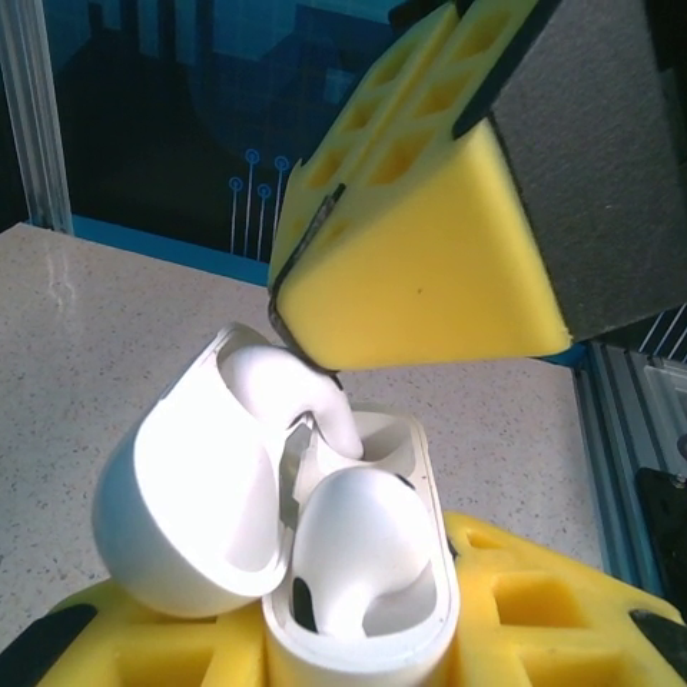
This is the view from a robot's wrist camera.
check: width of the white earbud at <362, 537> < 3.6 cm? Write 1 for yes and 0 for no.
1

